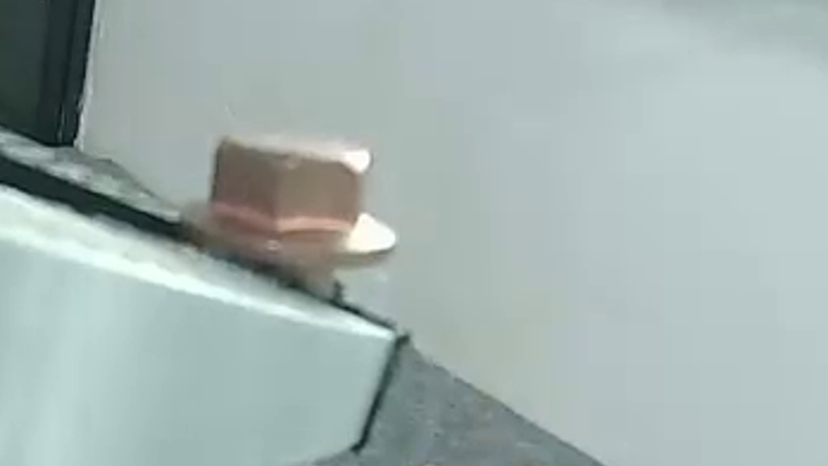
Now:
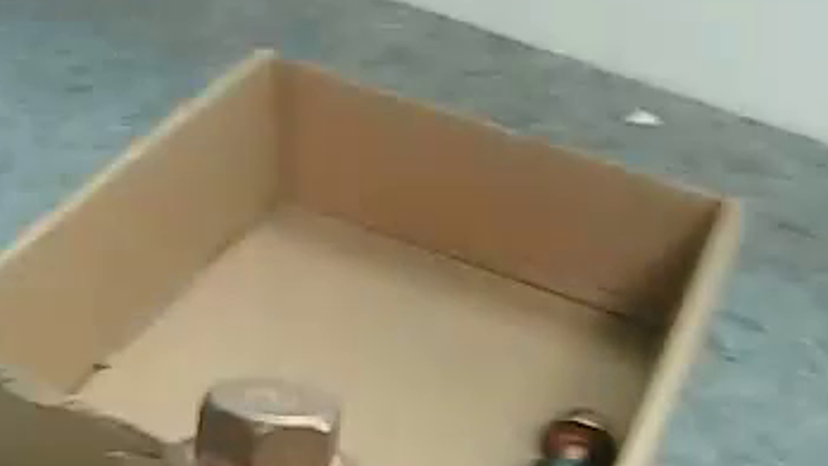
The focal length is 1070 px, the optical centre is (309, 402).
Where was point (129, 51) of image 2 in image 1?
hidden
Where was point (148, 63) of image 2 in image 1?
hidden
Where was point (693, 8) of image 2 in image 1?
out of view
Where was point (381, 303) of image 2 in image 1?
out of view
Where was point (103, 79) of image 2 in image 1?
hidden
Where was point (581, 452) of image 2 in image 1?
out of view
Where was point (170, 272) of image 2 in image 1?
out of view
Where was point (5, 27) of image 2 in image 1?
hidden
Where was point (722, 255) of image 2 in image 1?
out of view
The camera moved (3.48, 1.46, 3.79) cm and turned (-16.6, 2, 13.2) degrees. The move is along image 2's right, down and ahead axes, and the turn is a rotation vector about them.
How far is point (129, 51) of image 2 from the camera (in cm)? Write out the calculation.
Match in image 1: hidden, so can't triangulate
Estimated depth ≈ 45.4 cm
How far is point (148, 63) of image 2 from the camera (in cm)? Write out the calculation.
Match in image 1: hidden, so can't triangulate
Estimated depth ≈ 44.6 cm
